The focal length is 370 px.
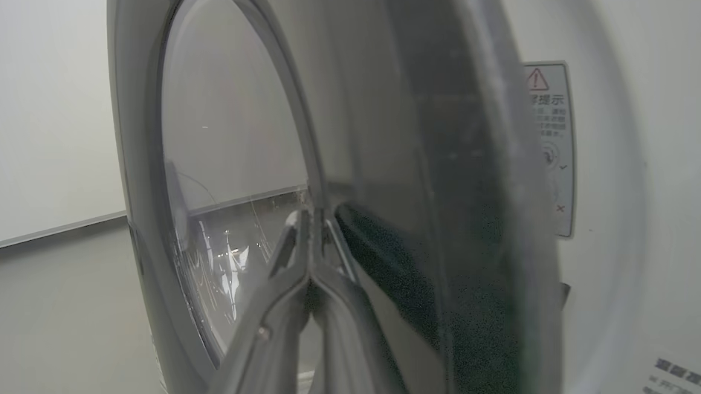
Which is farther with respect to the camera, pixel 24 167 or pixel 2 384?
pixel 24 167

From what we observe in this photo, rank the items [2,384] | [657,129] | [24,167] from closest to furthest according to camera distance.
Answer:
[657,129] < [2,384] < [24,167]

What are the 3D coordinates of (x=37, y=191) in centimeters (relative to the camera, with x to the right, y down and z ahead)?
(-93.7, -1.3, 100.4)

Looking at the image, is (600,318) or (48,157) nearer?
(600,318)

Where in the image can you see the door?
(419,166)

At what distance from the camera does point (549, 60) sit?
142 mm

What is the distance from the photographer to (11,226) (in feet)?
3.202

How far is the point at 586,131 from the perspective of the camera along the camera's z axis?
0.142 metres

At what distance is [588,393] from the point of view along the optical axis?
164mm

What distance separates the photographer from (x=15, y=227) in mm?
985

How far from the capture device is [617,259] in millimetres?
147

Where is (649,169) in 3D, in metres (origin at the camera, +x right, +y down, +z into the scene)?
(0.103, -0.010, 0.135)

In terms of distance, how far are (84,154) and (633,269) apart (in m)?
1.331

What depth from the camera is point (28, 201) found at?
99.4 cm

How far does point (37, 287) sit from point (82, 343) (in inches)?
11.78

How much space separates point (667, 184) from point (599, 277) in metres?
0.042

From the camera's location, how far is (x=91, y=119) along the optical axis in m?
1.061
